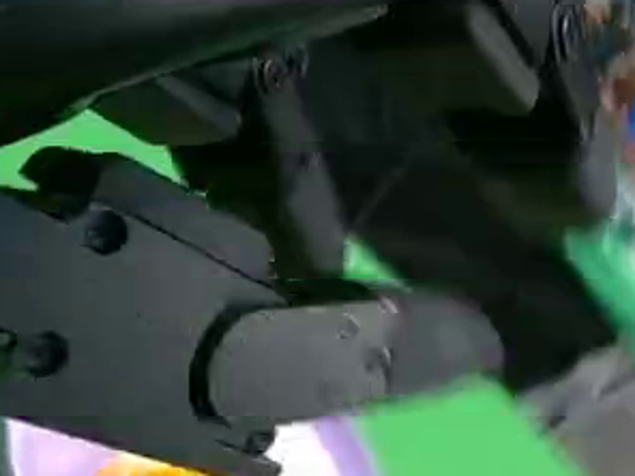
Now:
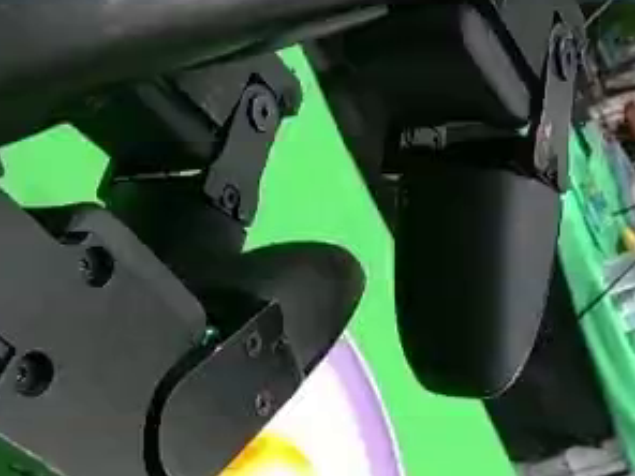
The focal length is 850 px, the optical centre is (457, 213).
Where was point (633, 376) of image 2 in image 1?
[623, 278]
